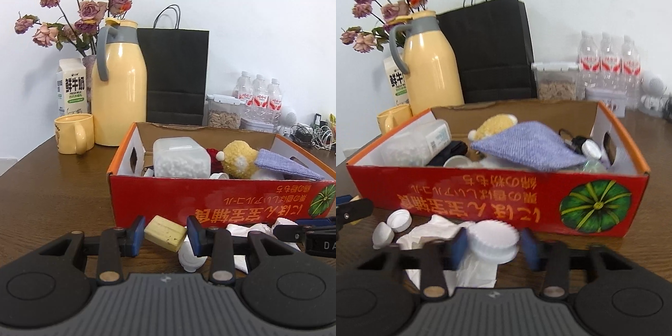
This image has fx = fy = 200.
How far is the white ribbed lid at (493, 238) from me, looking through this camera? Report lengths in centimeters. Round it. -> Roughly 15cm.
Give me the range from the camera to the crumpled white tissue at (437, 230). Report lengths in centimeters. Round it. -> It's about 18cm away.
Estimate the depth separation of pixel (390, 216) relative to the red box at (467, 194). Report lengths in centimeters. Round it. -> The gap is 3cm.
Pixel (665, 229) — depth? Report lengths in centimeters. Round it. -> It's about 16cm away.
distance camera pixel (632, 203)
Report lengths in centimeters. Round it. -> 14cm from the camera.
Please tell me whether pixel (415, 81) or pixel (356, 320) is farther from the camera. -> Looks like pixel (415, 81).
